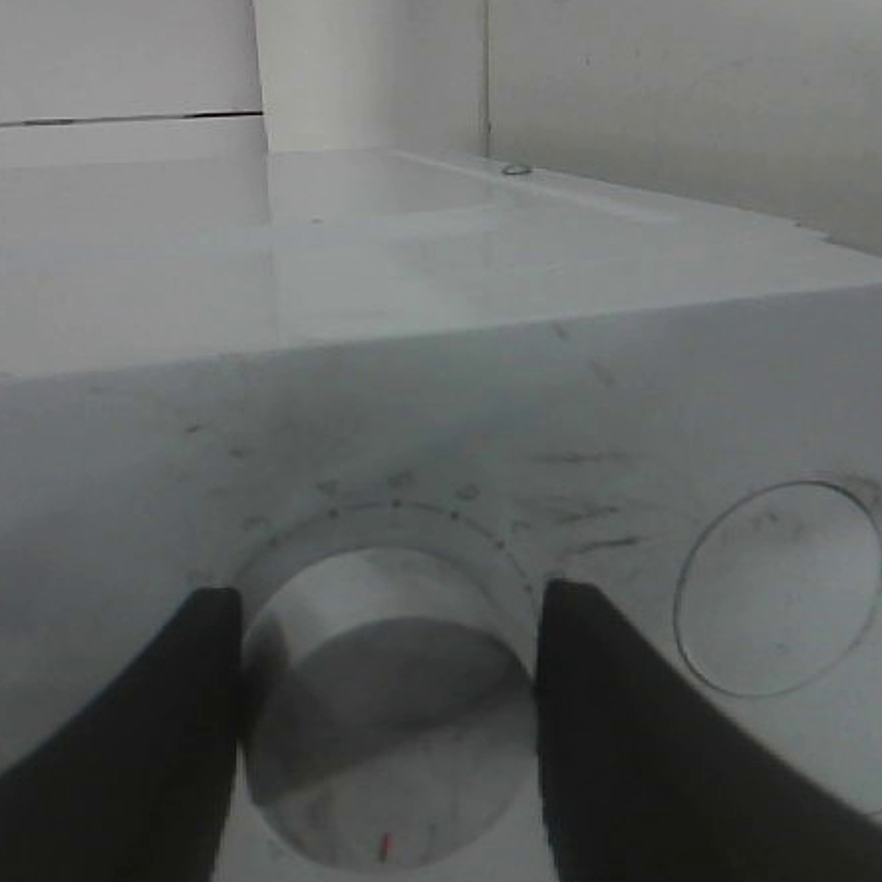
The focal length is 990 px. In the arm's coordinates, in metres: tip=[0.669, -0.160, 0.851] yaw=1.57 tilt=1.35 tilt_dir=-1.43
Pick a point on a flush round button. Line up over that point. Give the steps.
Flush round button: at (781, 579)
Where the gripper would land: (387, 655)
Offset right in the image ≈ -0.013 m (measured parallel to the ground, though from here the point appears right of the landing spot)
Offset up in the image ≈ -0.009 m (measured parallel to the ground, though from here the point appears above the landing spot)
Image right, in the arm's axes = (cos(yaw), sin(yaw)) = (cos(1.57), sin(1.57)) = (0.001, 1.000)
Image up, in the arm's axes = (-sin(yaw), cos(yaw)) = (-1.000, 0.001)
Move = offset right * image right + offset up * image up = -0.013 * (0.001, 1.000) + (-0.009) * (-1.000, 0.001) = (0.009, -0.013) m
New position = tip + move = (0.669, -0.160) + (0.009, -0.013) = (0.678, -0.173) m
Distance to move = sqrt(0.009^2 + (-0.013)^2) = 0.016 m
Lined up before the move (within 0.02 m)? 0.016 < 0.02, so yes
